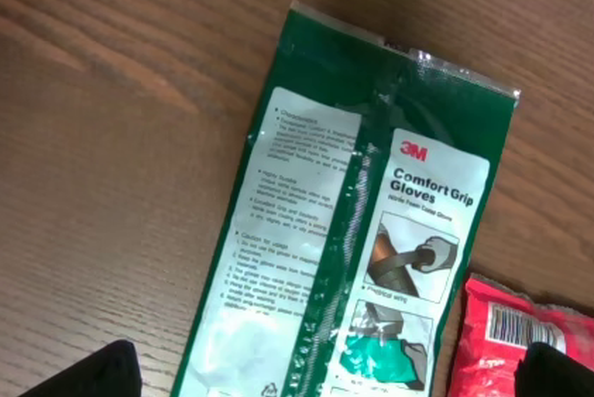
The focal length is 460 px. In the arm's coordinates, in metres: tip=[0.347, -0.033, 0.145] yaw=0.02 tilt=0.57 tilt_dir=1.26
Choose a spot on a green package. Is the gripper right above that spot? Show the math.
Green package: pixel (376, 136)
Spot straight below the gripper: (265, 293)
Gap right in the picture ≈ 0.057 m
Gap up in the picture ≈ 0.083 m
Picture right, in the arm's axes = (cos(yaw), sin(yaw)) = (cos(0.02), sin(0.02)) = (1.000, 0.020)
Picture up, in the arm's axes = (-sin(yaw), cos(yaw)) = (-0.020, 1.000)
Move = gap right × picture right + gap up × picture up = 0.057 × (1.000, 0.020) + 0.083 × (-0.020, 1.000) = (0.055, 0.084) m
Goal = tip + move = (0.347, -0.033) + (0.055, 0.084) = (0.402, 0.051) m
Distance to move = √(0.055² + 0.084²) = 0.100 m
Lined up (within 0.02 m)? 0.100 ≥ 0.02, so no
